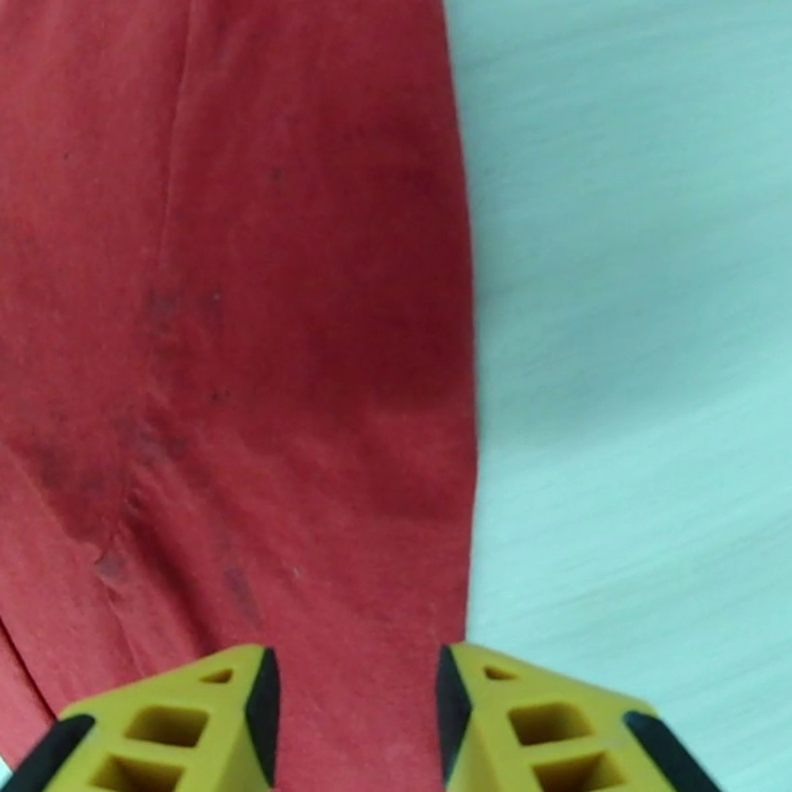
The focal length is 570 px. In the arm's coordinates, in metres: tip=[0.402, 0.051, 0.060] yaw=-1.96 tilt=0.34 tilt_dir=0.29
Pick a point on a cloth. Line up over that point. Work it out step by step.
Cloth: pixel (156, 326)
Spot straight below the gripper: (419, 555)
Offset right in the picture ≈ -0.064 m
Offset up in the picture ≈ 0.055 m
Picture right, in the arm's axes = (cos(yaw), sin(yaw)) = (cos(-1.96), sin(-1.96)) = (-0.379, -0.925)
Picture up, in the arm's axes = (-sin(yaw), cos(yaw)) = (0.925, -0.379)
Move = offset right × picture right + offset up × picture up = -0.064 × (-0.379, -0.925) + 0.055 × (0.925, -0.379) = (0.075, 0.038) m
Target = tip + move = (0.402, 0.051) + (0.075, 0.038) = (0.477, 0.089) m
Length of the move = √(0.075² + 0.038²) = 0.084 m
Lined up before moving (within 0.02 m)? 0.084 ≥ 0.02, so no
